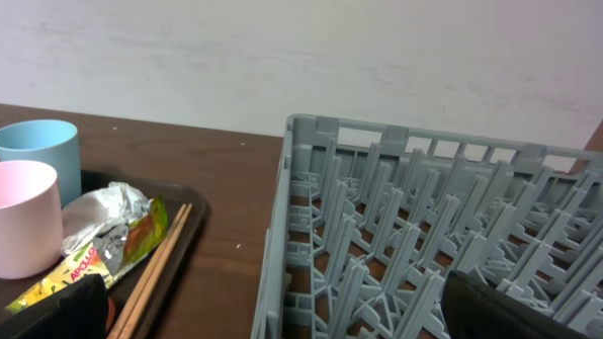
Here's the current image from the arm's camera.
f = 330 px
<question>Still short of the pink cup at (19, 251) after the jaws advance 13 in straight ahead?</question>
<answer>no</answer>
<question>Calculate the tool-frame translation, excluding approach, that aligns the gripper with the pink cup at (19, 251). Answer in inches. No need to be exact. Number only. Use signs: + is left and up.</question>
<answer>(8, -3)</answer>
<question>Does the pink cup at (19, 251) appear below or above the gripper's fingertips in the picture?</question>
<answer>above</answer>
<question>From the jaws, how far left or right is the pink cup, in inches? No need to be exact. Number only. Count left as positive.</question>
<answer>8</answer>
